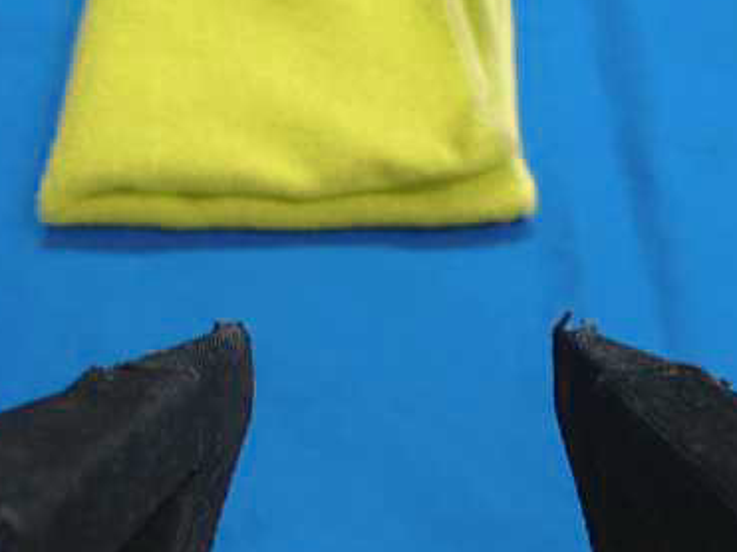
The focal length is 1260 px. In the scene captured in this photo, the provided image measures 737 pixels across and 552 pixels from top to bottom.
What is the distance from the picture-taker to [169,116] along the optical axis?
0.404 metres

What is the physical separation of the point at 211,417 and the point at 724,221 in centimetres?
28.8

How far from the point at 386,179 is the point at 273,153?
0.036m

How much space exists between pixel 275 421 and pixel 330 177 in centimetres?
8.2

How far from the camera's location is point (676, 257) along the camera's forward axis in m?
0.389

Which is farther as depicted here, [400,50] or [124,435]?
[400,50]

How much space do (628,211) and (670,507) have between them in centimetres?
29.7

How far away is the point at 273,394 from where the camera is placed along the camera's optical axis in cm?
36.2

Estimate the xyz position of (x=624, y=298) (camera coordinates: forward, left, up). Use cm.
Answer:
(38.1, -7.7, -0.7)

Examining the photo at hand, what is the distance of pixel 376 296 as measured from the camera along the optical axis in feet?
1.254

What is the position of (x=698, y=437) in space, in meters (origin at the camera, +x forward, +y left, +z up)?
(0.113, -0.030, -0.015)

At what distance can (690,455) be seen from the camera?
108mm

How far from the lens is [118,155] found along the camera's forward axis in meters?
0.392

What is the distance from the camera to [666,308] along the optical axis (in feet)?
1.239

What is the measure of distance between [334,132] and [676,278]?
0.116 m

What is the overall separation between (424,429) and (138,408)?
0.773 feet

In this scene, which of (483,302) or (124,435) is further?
(483,302)

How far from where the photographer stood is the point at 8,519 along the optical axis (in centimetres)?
9.4

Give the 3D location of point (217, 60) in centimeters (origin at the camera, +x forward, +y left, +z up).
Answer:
(42.1, 5.0, 7.1)

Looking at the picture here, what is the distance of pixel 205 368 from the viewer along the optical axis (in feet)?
0.459
